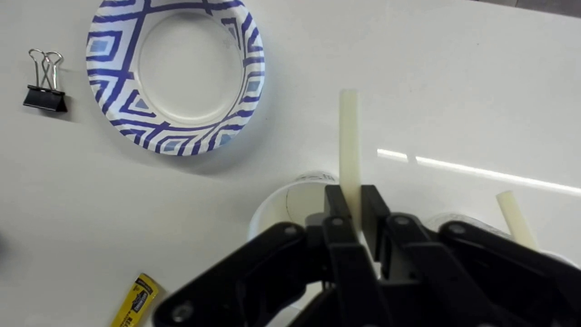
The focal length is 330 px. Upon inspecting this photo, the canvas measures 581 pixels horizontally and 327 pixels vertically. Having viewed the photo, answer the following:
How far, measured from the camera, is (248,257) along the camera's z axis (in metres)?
0.105

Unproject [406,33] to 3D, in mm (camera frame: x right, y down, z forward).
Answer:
(99, -116, 290)

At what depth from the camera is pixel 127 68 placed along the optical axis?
0.988 feet

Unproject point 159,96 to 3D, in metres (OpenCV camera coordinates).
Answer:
(-0.125, -0.065, 0.312)

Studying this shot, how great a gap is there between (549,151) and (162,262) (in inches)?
14.95

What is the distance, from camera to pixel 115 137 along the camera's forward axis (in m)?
0.324

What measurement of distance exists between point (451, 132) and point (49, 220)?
15.99 inches

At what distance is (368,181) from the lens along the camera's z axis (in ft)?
1.028

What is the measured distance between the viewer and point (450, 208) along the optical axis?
31.0cm

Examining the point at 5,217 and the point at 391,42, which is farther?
the point at 5,217

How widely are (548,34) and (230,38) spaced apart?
270 millimetres

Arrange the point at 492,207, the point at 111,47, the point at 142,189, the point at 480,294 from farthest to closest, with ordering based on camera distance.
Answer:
the point at 142,189 > the point at 492,207 > the point at 111,47 > the point at 480,294

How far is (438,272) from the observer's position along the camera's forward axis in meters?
0.091

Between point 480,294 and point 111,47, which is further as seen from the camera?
point 111,47

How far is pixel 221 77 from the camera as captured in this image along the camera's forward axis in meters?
0.304

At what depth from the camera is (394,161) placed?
30.8cm

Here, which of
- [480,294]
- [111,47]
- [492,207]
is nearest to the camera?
[480,294]

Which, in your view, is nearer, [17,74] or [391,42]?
[391,42]

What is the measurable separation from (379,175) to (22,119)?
0.352m

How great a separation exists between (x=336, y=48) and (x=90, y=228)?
0.302 metres

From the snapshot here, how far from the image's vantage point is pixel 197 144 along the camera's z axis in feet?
0.921

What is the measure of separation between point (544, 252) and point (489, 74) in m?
0.169

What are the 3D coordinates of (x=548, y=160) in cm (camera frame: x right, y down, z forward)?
(22.6, -0.5, 29.5)
